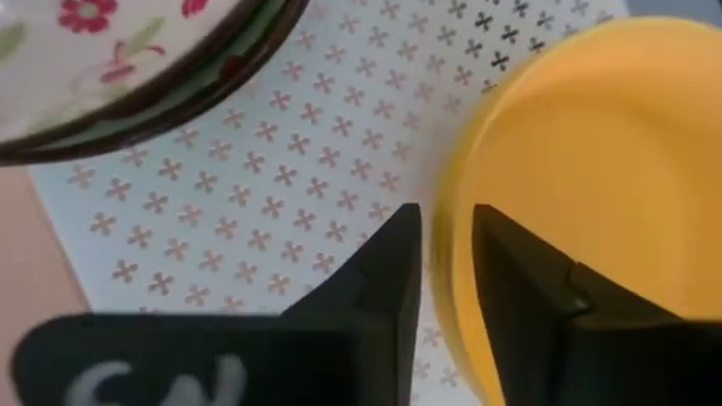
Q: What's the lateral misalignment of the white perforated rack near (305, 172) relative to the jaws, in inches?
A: left 1.6 inches
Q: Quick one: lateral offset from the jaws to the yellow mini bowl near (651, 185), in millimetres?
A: right 84 millimetres
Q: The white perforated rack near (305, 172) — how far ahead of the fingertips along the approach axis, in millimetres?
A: 38 millimetres
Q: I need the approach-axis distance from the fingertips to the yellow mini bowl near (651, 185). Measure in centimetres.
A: 5.7 centimetres
